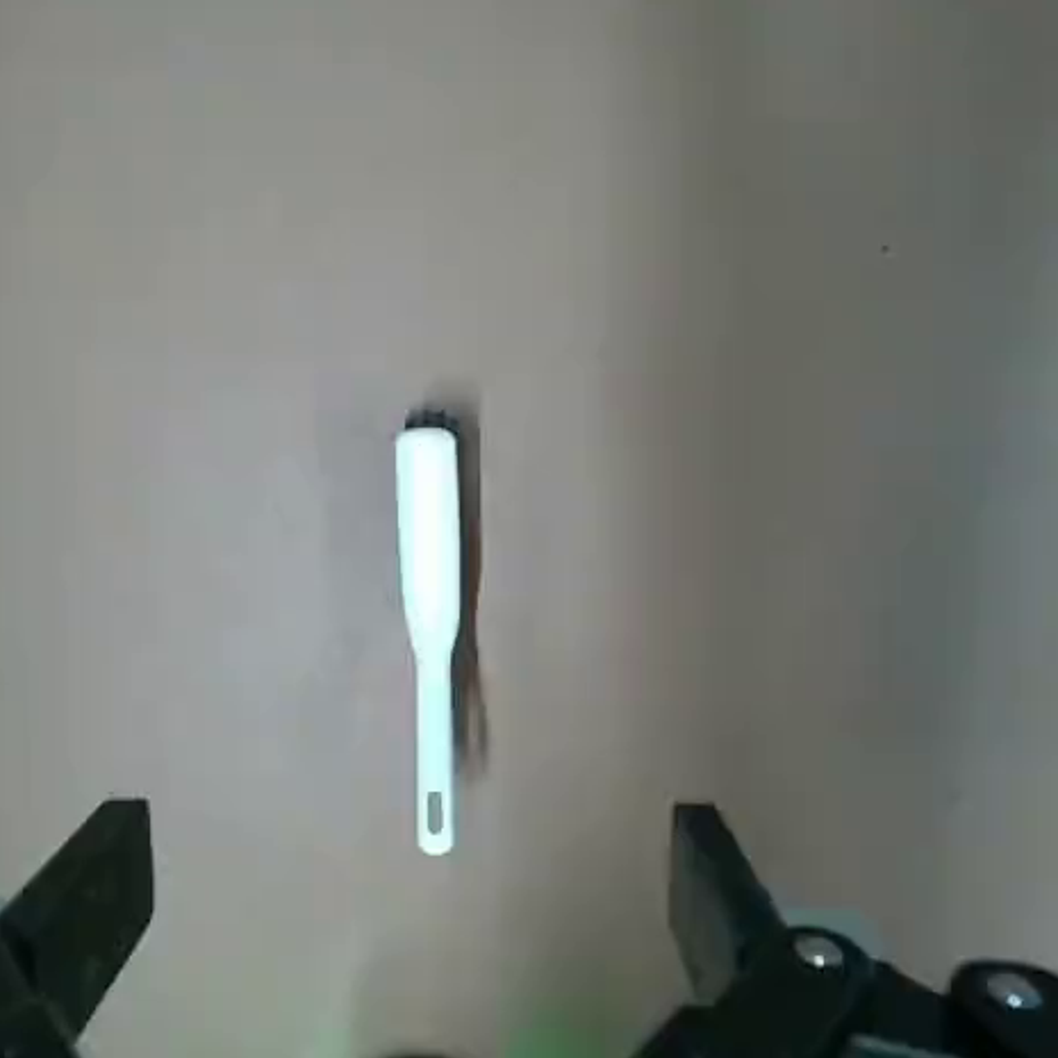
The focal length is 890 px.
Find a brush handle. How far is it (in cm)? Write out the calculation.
Location: (431, 676)
Edge pixels: (435, 658), (435, 854)
Size in the image = 854 - 658 = 196 px
Physical size ~ 12.5 cm
Distance = focal length * physical size / size in the image = 890 * 12.5 / 196 = 56.8 cm
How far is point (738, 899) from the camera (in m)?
0.11
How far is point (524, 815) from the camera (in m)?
0.66
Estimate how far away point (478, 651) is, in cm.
63.6
